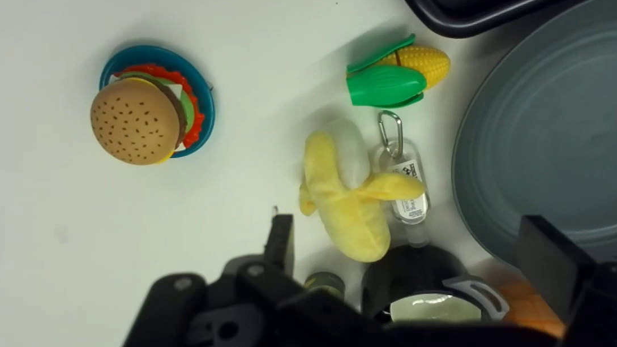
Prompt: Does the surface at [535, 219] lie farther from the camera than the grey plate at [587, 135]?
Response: nope

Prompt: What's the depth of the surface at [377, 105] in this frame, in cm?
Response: 31.6 centimeters

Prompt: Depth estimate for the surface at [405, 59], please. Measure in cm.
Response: 29.7 centimeters

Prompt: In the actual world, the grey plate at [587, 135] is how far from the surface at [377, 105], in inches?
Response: 7.3 inches

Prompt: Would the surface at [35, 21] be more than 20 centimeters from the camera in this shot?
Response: yep

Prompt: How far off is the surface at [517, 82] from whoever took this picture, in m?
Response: 0.320 meters

